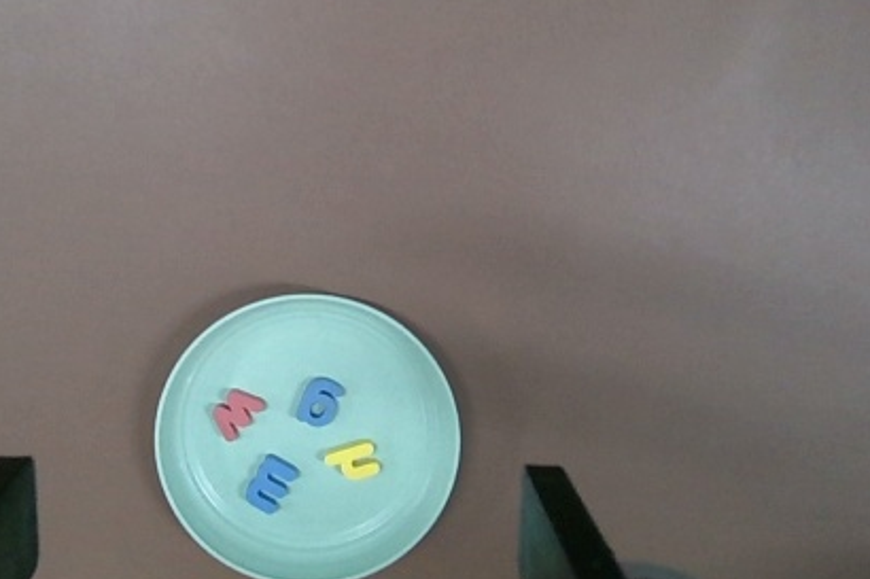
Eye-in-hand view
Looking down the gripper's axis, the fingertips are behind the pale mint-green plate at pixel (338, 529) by 38 cm.
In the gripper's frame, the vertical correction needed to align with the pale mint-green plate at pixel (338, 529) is 20 cm down.
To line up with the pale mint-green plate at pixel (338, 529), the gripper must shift right.
